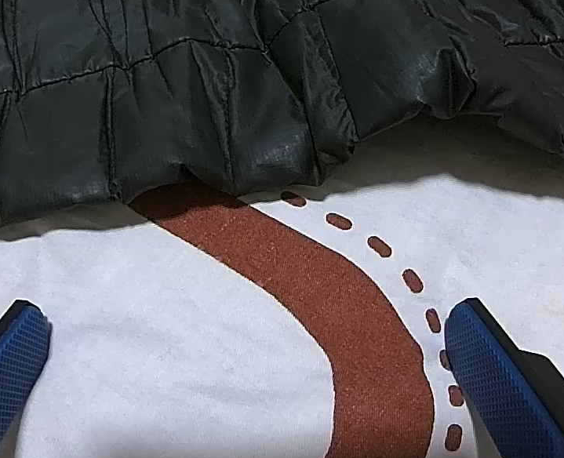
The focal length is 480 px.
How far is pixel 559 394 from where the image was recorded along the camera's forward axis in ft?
0.234

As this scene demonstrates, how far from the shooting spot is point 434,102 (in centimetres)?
11.0

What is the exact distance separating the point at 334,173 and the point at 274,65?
3.7cm

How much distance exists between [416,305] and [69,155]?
0.094m

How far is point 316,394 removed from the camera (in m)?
0.097

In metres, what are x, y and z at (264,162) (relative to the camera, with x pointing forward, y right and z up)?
(0.120, -0.004, 0.017)

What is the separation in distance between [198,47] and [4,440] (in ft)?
0.388

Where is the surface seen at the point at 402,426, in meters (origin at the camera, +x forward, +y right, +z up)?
(0.094, 0.026, -0.042)

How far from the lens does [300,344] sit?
0.340 ft

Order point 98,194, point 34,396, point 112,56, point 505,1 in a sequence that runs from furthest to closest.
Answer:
point 505,1 → point 112,56 → point 98,194 → point 34,396

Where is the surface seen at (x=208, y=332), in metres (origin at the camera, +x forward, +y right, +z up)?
(0.103, -0.016, -0.023)

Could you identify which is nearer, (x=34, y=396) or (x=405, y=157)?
(x=34, y=396)

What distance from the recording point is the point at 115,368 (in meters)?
0.096

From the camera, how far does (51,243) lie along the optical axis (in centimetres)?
11.1

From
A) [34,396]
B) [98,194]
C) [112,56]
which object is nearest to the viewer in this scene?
[34,396]

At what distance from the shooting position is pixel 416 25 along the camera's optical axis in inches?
4.61

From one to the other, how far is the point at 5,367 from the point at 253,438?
0.166 feet

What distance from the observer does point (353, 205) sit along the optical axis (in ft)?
0.415

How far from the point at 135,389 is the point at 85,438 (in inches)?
0.60

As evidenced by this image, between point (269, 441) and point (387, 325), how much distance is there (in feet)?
0.121

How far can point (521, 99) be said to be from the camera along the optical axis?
113 mm

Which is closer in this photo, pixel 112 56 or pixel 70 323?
pixel 70 323
